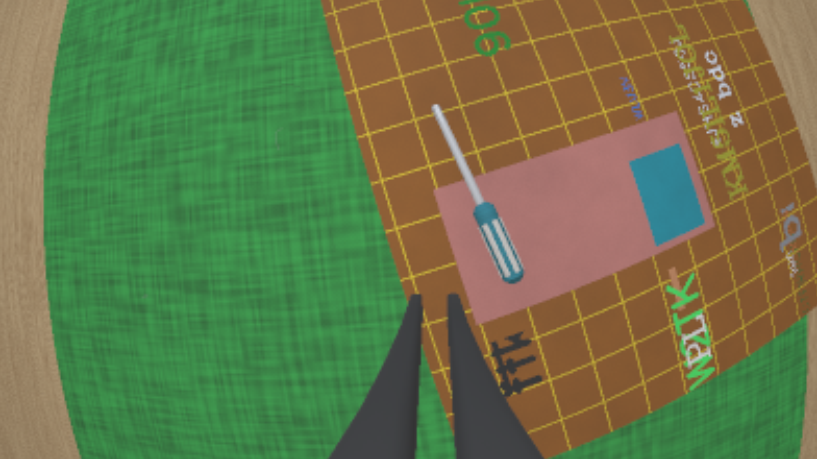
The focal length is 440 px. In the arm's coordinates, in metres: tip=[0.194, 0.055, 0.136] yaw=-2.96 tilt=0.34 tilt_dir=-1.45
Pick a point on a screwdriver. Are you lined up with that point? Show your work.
Screwdriver: pixel (486, 213)
Going straight down, the gripper lands at: (430, 278)
Error right in the image ≈ 0.027 m
Error up in the image ≈ 0.032 m
Image right, in the arm's axes = (cos(yaw), sin(yaw)) = (cos(-2.96), sin(-2.96)) = (-0.984, -0.181)
Image up, in the arm's axes = (-sin(yaw), cos(yaw)) = (0.181, -0.984)
Move = error right × image right + error up × image up = 0.027 × (-0.984, -0.181) + 0.032 × (0.181, -0.984) = (-0.021, -0.036) m
New position = tip + move = (0.194, 0.055) + (-0.021, -0.036) = (0.173, 0.019) m
Length of the move = √((-0.021)² + (-0.036)²) = 0.042 m
Lined up (within 0.02 m)? 0.042 ≥ 0.02, so no
